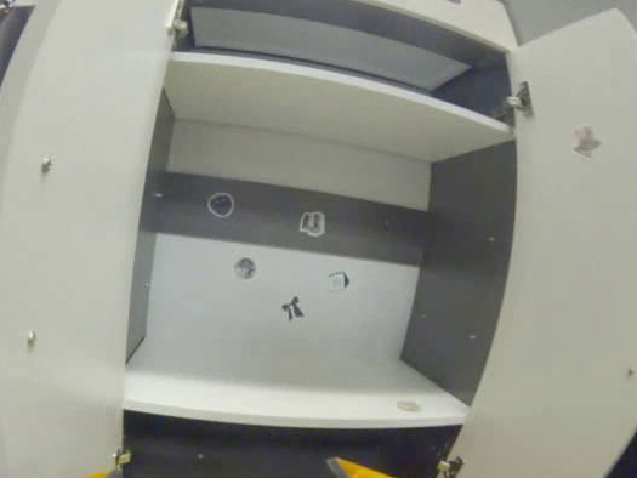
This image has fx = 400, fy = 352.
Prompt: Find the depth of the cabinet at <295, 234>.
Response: 28.1 in

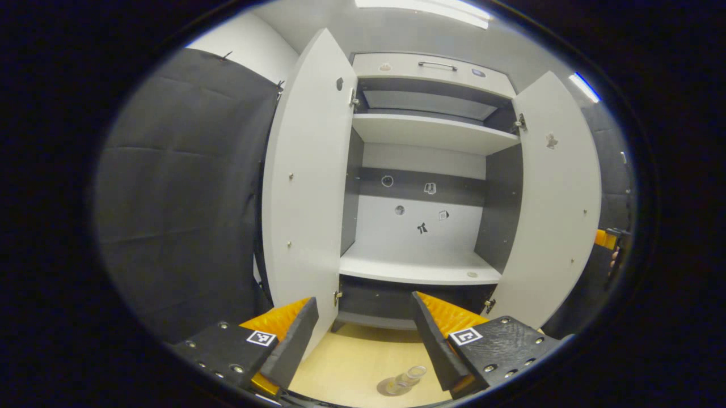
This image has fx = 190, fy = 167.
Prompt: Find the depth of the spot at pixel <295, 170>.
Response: 9.2 in

